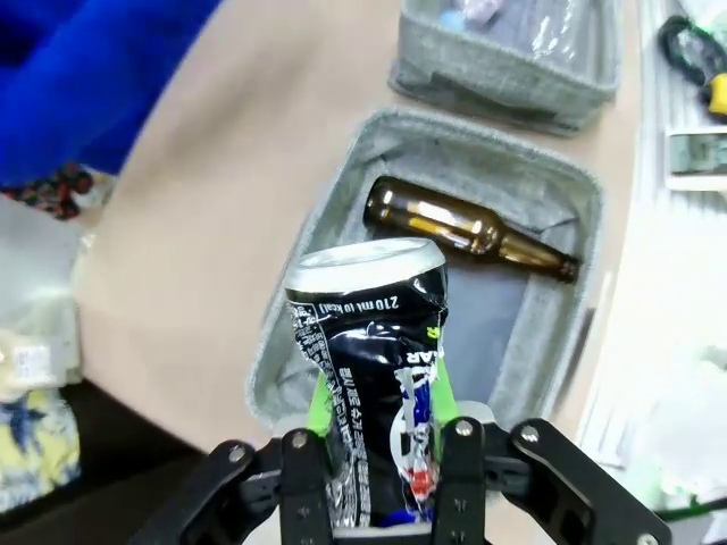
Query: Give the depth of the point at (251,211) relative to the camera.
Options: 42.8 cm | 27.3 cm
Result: 42.8 cm
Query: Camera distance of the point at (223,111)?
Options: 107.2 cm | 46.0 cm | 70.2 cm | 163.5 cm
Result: 46.0 cm
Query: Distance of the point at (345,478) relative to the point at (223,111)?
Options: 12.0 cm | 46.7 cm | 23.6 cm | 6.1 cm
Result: 46.7 cm
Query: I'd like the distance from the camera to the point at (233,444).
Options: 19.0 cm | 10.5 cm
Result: 10.5 cm
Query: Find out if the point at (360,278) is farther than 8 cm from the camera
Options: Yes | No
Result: Yes
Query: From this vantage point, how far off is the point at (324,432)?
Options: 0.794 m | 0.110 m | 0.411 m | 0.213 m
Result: 0.110 m
